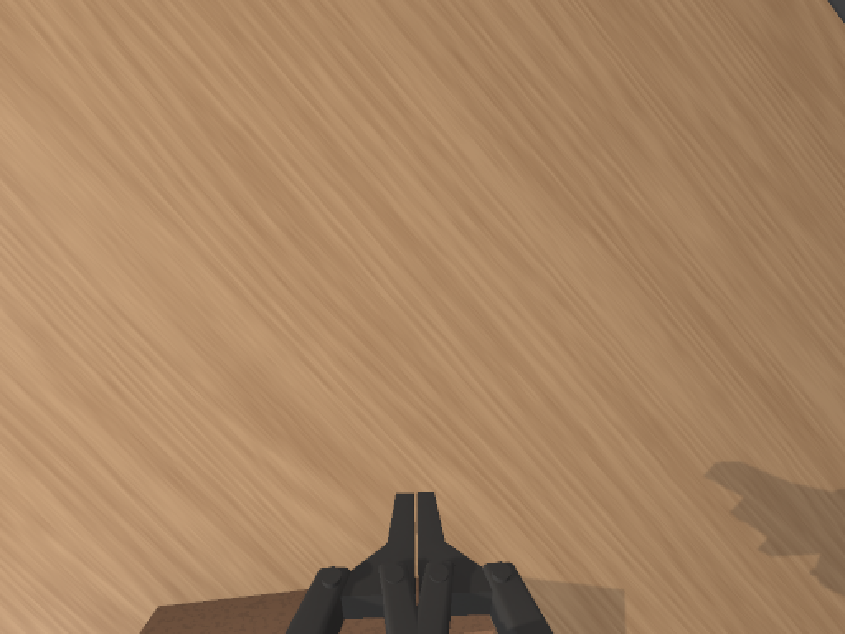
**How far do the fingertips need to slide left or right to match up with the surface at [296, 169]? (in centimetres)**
left: 5.6 cm

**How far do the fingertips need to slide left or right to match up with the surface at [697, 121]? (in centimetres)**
right: 15.9 cm

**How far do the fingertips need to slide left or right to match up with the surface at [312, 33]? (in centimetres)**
left: 4.7 cm

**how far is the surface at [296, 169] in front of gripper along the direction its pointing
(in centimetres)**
14.0 cm

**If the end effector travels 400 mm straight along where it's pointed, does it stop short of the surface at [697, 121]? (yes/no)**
no

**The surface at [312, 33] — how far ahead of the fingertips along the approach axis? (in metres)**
0.172 m

